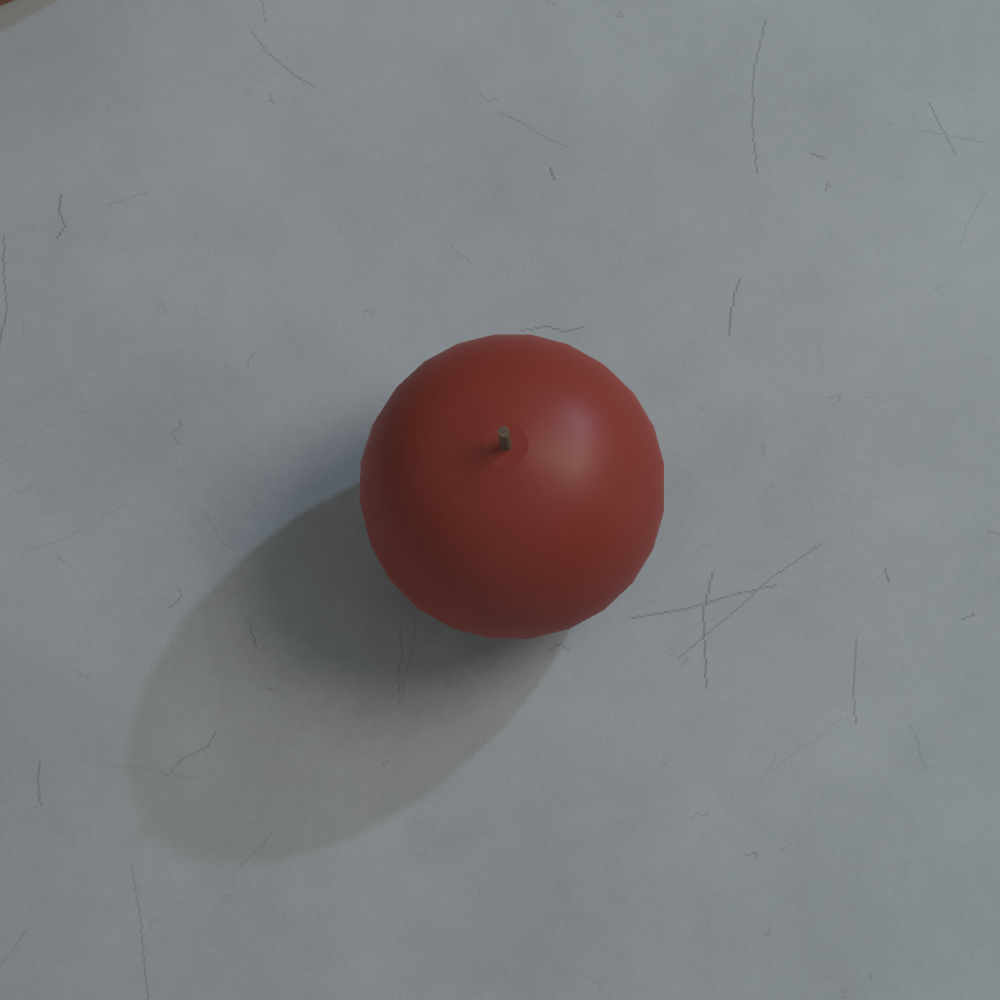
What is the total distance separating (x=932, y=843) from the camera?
0.807 metres

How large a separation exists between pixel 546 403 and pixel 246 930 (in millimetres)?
144

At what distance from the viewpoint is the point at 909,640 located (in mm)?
820

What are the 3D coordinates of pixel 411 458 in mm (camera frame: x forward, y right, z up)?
(777, -20, 9)

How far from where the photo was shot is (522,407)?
2.539 feet

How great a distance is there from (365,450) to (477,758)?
0.079 metres

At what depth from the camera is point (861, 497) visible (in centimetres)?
83.1

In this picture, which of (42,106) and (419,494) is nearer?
(419,494)

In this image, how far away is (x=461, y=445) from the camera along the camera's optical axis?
2.534 ft

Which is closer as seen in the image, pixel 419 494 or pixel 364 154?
pixel 419 494

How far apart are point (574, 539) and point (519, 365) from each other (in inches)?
1.64

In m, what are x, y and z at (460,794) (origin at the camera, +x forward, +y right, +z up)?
(0.815, -0.009, -0.069)

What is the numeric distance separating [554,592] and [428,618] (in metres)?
0.058

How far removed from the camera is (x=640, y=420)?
78.9 cm

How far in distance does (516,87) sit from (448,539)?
0.145 m

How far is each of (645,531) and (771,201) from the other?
11.0 centimetres

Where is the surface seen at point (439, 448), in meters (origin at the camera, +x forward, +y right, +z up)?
(0.773, -0.013, 0.011)

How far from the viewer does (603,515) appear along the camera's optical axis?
77.4cm

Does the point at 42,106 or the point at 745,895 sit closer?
the point at 745,895

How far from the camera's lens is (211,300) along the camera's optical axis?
2.798 feet

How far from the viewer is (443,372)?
0.785 m
